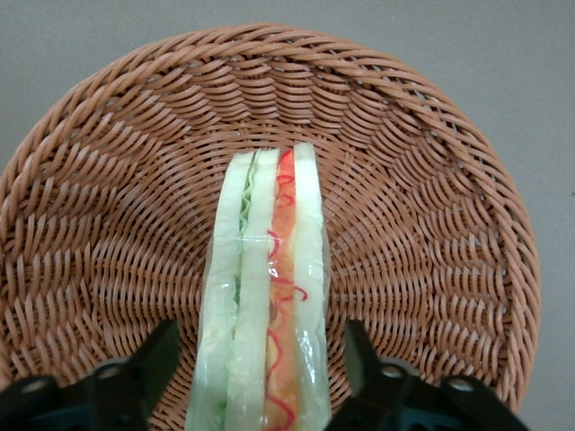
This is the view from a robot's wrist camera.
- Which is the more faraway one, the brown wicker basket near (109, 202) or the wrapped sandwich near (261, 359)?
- the brown wicker basket
